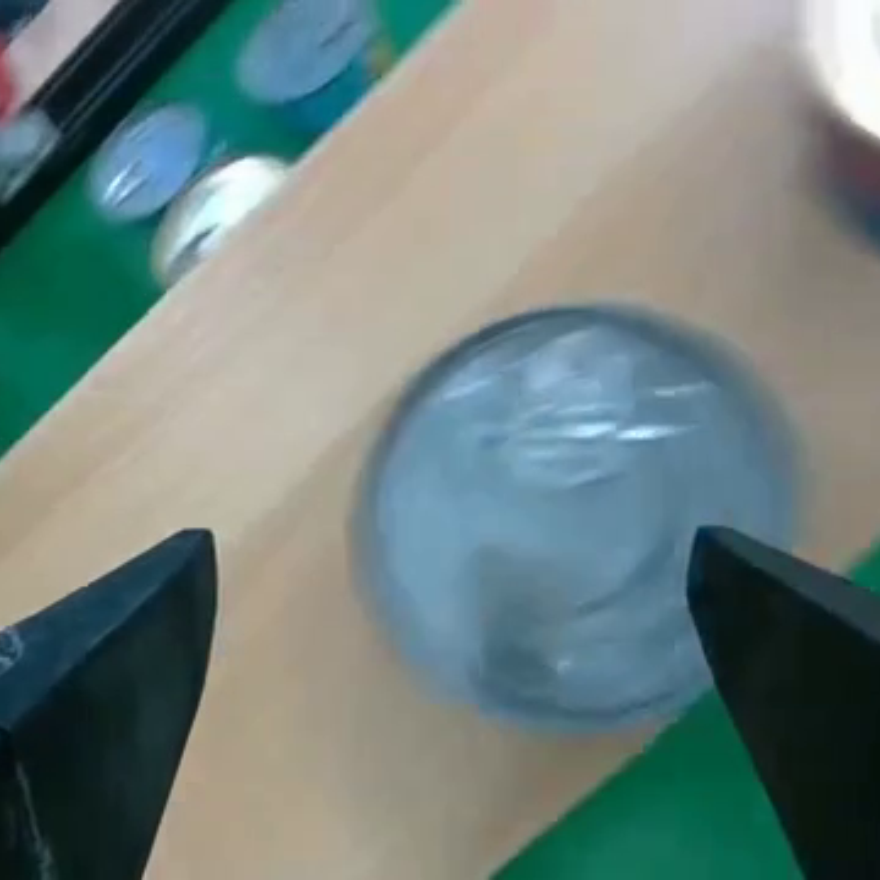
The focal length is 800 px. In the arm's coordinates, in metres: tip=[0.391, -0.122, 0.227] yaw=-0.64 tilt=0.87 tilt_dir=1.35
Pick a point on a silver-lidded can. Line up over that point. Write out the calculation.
Silver-lidded can: at (580, 512)
Going straight down, the gripper lands at: (562, 627)
Offset right in the image ≈ 0.005 m
Offset up in the image ≈ 0.021 m
Image right, in the arm's axes = (cos(yaw), sin(yaw)) = (cos(-0.64), sin(-0.64)) = (0.802, -0.597)
Image up, in the arm's axes = (-sin(yaw), cos(yaw)) = (0.597, 0.802)
Move = offset right × image right + offset up × image up = 0.005 × (0.802, -0.597) + 0.021 × (0.597, 0.802) = (0.017, 0.014) m
New position = tip + move = (0.391, -0.122) + (0.017, 0.014) = (0.408, -0.108) m
Length of the move = √(0.017² + 0.014²) = 0.022 m
Lined up before moving (within 0.02 m)? 0.022 ≥ 0.02, so no
